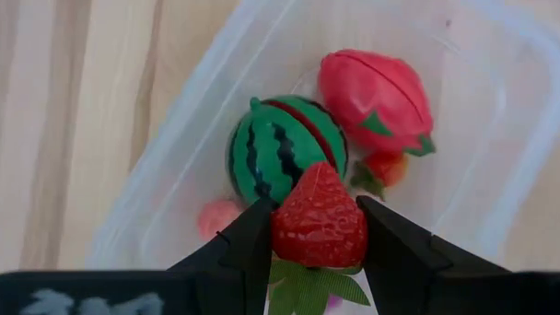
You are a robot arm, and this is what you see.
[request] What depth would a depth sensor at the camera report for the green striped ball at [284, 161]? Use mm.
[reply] 128
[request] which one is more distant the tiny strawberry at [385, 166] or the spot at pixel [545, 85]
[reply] spot at pixel [545, 85]
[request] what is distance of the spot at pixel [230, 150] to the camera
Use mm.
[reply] 144
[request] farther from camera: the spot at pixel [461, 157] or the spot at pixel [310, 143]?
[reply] spot at pixel [461, 157]
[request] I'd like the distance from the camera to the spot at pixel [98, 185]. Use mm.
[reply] 191
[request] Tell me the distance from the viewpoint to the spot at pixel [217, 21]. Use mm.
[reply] 197
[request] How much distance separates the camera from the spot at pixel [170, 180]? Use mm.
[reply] 191
